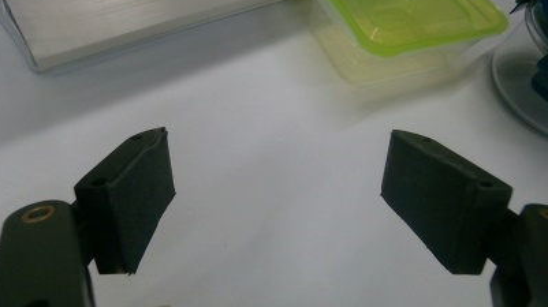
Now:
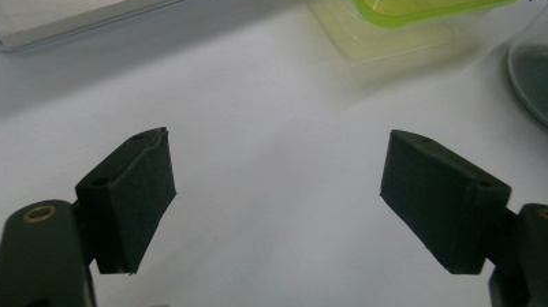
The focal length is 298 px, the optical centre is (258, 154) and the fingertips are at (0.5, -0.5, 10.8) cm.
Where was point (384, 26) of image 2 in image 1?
[381, 55]
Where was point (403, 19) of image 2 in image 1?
[399, 49]
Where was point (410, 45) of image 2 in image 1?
[407, 70]
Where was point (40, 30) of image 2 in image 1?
[70, 53]
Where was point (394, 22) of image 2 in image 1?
[390, 51]
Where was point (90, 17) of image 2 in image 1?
[115, 41]
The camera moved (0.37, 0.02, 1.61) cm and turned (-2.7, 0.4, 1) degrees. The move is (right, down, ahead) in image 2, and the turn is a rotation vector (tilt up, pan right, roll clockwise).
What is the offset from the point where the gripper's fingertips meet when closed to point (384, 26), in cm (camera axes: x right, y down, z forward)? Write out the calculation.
In image 1: (381, 55)
Lens distortion: small
Without the rotation = (381, 55) rotated by (2.7, -0.4, -1) degrees = (379, 37)
Parallax in y = 37 - 26 = 11 px
Pixels from centre = 37 - 154 = -117 px
Depth = (focal length * move down - pixels from centre * move ahead) / parallax = (298 * 0.02 - (-117) * 1.61) / 11 = (5.96 - (-188.37)) / 11 = 194.33 / 11 = 17.7 cm
Right of the camera = (x - centre x) * depth / focal length = (384 - 258) * 17.7 / 298 = 7.5 cm
Down from the camera = (y - centre y) * depth / focal length = (26 - 154) * 17.7 / 298 = -7.6 cm
From the fingertips = (right, down, depth) - fingertips = (7.5, -7.6, 17.7) - (0.5, -0.5, 10.8) = (7.0, -7.1, 6.9) cm
Is that point where the fingertips would close? no
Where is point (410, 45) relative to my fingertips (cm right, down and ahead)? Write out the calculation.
In image 1: (407, 70)
Lens distortion: small
Without the rotation = (407, 70) rotated by (2.7, -0.4, -1) degrees = (405, 52)
Parallax in y = 52 - 45 = 7 px, too small to triangulate
Estimated depth ~ 25.7 cm
Right of the camera ~ 13.3 cm
Down from the camera ~ -9.5 cm
From the fingertips = (right, down, depth) - fingertips = (13.3, -9.5, 25.7) - (0.5, -0.5, 10.8) = (12.8, -9.0, 14.9) cm
Is that point where the fingertips would close? no
